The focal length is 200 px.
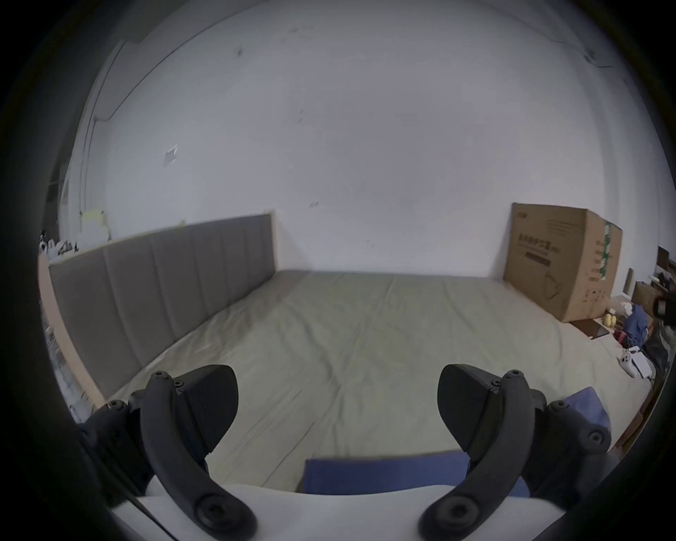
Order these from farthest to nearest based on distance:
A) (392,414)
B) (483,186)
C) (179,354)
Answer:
(483,186) → (179,354) → (392,414)

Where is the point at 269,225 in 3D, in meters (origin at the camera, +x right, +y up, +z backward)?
(-0.402, 0.267, -1.096)

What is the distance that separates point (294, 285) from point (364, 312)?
417 millimetres

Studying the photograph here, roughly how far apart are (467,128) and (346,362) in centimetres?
133.9

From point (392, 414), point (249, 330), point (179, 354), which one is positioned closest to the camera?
point (392, 414)

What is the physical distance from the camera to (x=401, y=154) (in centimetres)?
95.3

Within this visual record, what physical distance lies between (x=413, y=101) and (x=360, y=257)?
1.008 metres

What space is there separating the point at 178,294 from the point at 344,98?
1.283 metres

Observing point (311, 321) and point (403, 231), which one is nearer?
point (311, 321)

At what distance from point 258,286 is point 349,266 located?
0.541m

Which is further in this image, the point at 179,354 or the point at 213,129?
the point at 213,129

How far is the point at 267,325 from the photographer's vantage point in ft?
2.047

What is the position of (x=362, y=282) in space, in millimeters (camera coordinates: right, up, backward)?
(123, -58, -1004)

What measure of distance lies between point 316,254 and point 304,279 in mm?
223

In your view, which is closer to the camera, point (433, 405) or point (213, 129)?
point (433, 405)

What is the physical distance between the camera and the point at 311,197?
3.660 feet

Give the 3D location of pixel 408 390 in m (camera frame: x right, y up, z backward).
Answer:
(0.152, -0.260, -0.368)

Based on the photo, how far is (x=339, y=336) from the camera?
22.63 inches

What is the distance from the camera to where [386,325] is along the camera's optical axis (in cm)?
62.1

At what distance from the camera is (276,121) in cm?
99.0

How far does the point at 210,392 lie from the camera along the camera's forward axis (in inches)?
2.53

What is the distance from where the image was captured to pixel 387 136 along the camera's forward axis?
0.931 m

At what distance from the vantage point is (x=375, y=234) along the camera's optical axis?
3.675 feet
